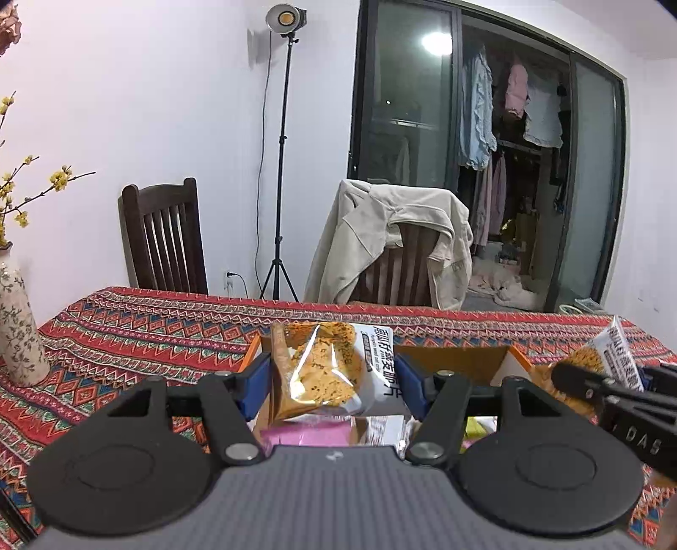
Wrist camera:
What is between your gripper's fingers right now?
A clear and white snack packet.
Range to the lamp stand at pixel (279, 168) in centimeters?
162 cm.
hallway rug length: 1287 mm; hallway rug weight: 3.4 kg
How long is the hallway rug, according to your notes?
The hallway rug is 1287 mm long.
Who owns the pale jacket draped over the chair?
Can't tell from the photo.
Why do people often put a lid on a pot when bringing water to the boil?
A lid traps heat and steam, so the water boils sooner.
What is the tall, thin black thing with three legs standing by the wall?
A light stand.
